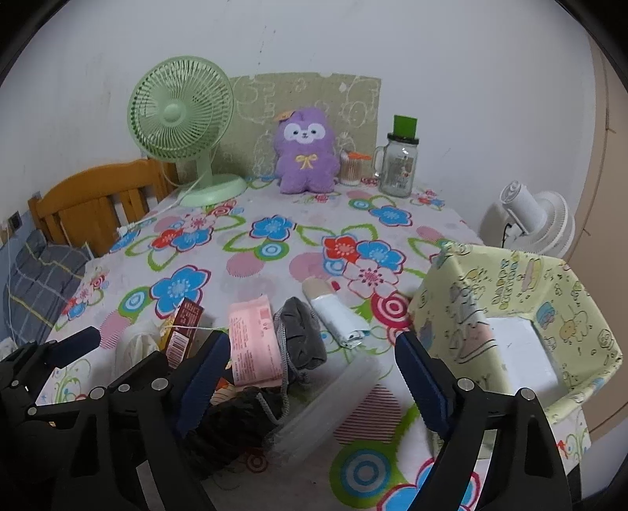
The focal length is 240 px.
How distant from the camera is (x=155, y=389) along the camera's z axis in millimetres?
62

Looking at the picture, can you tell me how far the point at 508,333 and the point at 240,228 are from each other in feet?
1.353

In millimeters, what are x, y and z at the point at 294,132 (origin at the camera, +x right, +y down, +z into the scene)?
(-38, -300, 469)

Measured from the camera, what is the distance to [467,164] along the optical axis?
572 millimetres

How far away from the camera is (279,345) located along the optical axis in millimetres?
180

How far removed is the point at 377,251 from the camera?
33.6 cm

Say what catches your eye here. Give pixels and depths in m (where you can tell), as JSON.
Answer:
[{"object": "white tube", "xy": [338, 318], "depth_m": 0.219}, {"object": "clear plastic case", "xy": [334, 401]}, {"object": "yellow patterned fabric bin", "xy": [519, 312]}, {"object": "pink packet", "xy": [253, 338], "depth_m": 0.183}, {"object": "white fan", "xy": [530, 224]}, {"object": "purple plush", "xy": [305, 151], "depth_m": 0.466}]

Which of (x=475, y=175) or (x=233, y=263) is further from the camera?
(x=475, y=175)

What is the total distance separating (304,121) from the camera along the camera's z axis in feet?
1.569

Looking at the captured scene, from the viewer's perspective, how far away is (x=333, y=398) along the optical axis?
0.498 ft

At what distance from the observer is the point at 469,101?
0.449 meters

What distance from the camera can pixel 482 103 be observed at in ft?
1.456

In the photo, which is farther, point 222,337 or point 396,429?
point 396,429

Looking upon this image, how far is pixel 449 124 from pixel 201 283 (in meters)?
0.705

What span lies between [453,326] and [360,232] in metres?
0.257

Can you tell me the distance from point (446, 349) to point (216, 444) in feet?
0.549

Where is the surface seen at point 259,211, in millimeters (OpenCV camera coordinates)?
(-99, -108, 437)

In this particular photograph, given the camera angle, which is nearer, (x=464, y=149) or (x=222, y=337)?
(x=222, y=337)
